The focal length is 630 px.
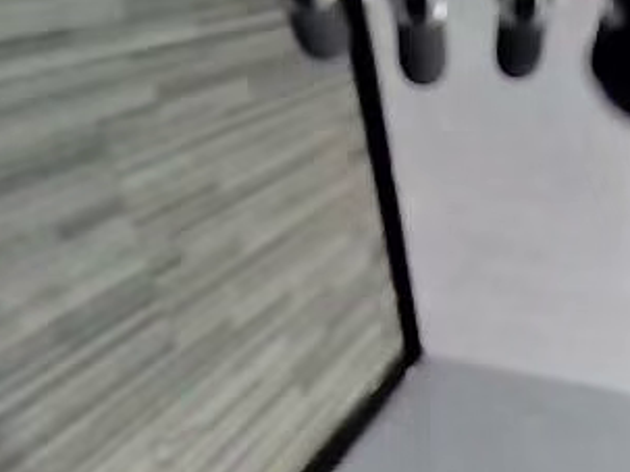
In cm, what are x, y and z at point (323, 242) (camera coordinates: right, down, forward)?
(1.8, 0.8, 115.4)

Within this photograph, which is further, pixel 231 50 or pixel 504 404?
pixel 504 404

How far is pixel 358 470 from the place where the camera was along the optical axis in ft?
3.77

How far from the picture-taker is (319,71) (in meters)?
1.10

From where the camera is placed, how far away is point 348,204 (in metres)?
1.21

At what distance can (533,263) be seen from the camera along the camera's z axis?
1178mm

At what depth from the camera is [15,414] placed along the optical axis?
0.73 m

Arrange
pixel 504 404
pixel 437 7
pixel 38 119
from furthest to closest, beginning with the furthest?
pixel 504 404
pixel 38 119
pixel 437 7

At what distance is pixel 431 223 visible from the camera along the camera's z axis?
126.1 cm

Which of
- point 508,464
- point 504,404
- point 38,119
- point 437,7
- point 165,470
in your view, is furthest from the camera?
point 504,404

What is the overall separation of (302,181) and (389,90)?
0.855 feet

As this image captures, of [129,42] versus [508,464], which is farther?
[508,464]

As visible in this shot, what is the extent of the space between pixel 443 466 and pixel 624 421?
352 millimetres

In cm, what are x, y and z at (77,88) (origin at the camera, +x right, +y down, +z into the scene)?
(-24.6, -16.1, 74.8)

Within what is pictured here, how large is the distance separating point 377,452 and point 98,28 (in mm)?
833

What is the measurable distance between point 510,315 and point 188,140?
2.416 ft

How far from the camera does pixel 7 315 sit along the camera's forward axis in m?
0.71

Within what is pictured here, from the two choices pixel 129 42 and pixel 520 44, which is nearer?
pixel 520 44

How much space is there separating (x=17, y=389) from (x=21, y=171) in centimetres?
22.2

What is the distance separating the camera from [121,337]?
32.55 inches

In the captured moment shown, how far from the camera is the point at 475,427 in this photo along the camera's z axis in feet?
3.85

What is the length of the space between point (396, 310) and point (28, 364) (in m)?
0.80

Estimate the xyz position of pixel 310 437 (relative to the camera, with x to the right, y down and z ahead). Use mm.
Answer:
(-2, 358, 1166)
